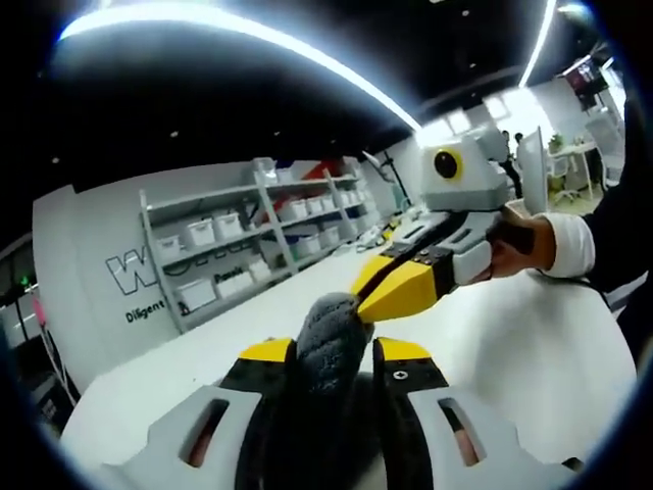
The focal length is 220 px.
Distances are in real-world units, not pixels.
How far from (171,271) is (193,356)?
7.116ft

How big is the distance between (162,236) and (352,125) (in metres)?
3.881

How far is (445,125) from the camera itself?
444.3 centimetres

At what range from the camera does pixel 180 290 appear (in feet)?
5.743

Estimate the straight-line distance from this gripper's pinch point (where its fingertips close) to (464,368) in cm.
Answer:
14.5

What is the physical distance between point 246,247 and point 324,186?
1903mm

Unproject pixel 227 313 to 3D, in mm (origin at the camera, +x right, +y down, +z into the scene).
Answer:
(-467, 314, 865)

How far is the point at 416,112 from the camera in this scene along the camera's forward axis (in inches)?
171.02

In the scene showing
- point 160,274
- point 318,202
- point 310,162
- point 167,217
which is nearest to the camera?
point 160,274

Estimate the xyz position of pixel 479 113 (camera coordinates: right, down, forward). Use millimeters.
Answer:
(3750, -3290, 3754)

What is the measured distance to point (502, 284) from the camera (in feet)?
0.788

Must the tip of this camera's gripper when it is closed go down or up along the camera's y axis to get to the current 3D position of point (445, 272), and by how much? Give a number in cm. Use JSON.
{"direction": "up", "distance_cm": 3.3}

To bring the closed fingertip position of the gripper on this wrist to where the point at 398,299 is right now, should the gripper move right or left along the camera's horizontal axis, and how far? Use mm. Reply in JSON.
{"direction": "right", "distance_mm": 45}

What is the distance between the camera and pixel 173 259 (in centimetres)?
160.7

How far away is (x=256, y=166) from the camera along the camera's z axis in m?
2.725

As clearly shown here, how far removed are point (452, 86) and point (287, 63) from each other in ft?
12.494

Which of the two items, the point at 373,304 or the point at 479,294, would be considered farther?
the point at 479,294

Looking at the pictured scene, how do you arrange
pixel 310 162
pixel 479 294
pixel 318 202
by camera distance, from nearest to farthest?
pixel 479 294, pixel 318 202, pixel 310 162

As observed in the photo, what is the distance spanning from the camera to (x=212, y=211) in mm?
2580

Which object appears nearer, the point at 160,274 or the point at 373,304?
the point at 373,304

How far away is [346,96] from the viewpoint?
2862 millimetres

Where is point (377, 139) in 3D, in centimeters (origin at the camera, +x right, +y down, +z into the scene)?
(119.8, -270.0, 503.7)

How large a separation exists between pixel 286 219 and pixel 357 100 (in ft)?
7.767

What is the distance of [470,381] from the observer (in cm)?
12.9

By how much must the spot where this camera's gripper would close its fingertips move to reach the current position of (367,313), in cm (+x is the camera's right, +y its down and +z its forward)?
(2.6, -0.6, 0.8)

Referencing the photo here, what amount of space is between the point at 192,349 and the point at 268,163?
2.837 meters

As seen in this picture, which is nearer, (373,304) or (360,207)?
(373,304)
